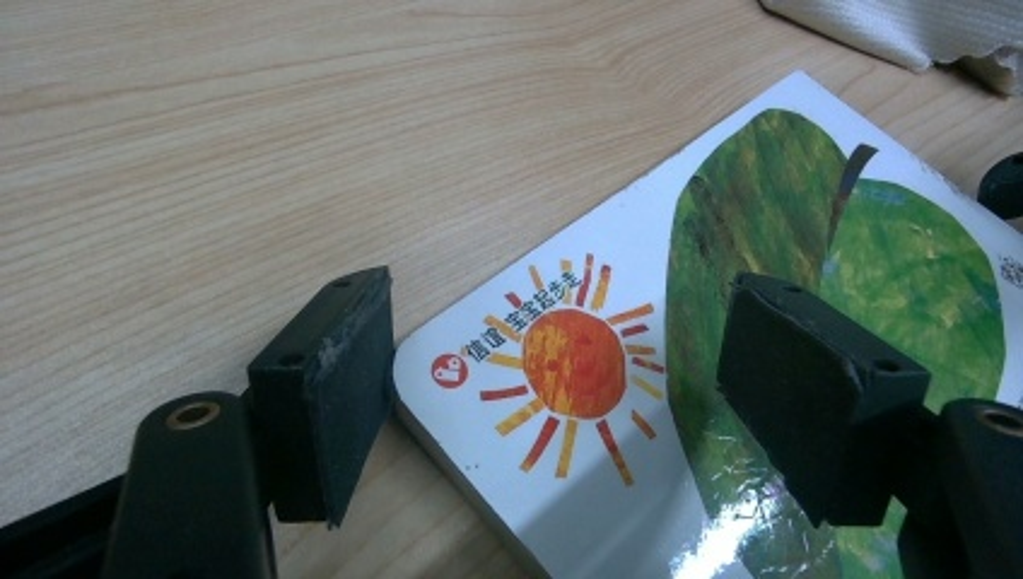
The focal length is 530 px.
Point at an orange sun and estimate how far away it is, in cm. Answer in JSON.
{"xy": [573, 360], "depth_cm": 10.5}
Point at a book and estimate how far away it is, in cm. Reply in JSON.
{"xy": [563, 406], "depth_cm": 9.9}
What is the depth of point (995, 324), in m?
0.14
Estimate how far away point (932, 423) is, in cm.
6.4
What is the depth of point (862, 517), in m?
0.07
